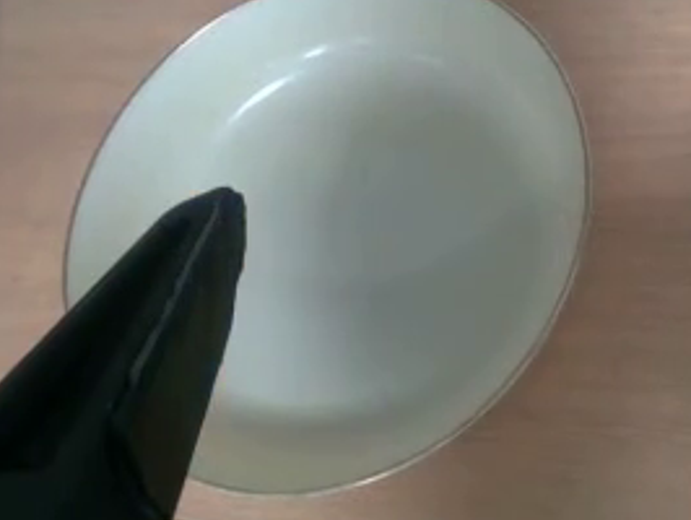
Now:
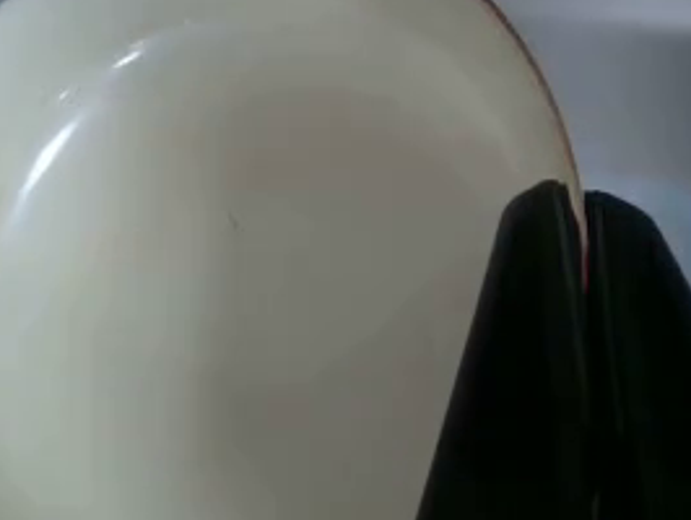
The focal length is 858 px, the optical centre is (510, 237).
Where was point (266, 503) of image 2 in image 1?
out of view
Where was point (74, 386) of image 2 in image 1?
out of view
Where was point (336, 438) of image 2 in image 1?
out of view
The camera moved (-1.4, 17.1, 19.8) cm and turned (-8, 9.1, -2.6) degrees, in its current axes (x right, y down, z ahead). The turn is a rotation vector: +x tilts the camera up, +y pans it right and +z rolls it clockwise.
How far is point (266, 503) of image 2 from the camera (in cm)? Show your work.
In image 1: out of view, so can't triangulate
Estimated depth ≈ 14.8 cm
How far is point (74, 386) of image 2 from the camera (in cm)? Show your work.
In image 1: out of view, so can't triangulate
Estimated depth ≈ 15.6 cm
